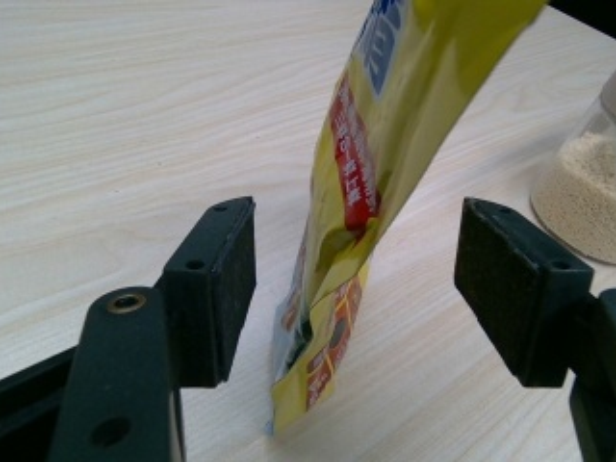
**which one closer to camera, the surface at 158,378 or the surface at 339,443?
A) the surface at 158,378
B) the surface at 339,443**
A)

**Let me know how far beyond the surface at 62,235 the surface at 287,174 sits along the viewing direction.
A) 5.1 centimeters
B) 9.7 centimeters**
A)

**So how far away from us is the surface at 4,293 in this picture?
A) 9.5 centimeters
B) 18.2 centimeters**
B)

**Along the viewing direction, how far away is the surface at 208,366?
A) 5.1 centimeters
B) 8.1 centimeters**
B)

**Let me know the depth of the surface at 233,285.
A) 8.7 centimeters
B) 16.1 centimeters**
A)

**How far off is the surface at 339,443 from the surface at 287,174?
A) 15.3 centimeters
B) 33.3 centimeters**
A)

**I need the actual distance from the surface at 208,366 to the surface at 62,235, not the on-screen one.
A) 16.0 centimeters
B) 8.1 centimeters**
A)

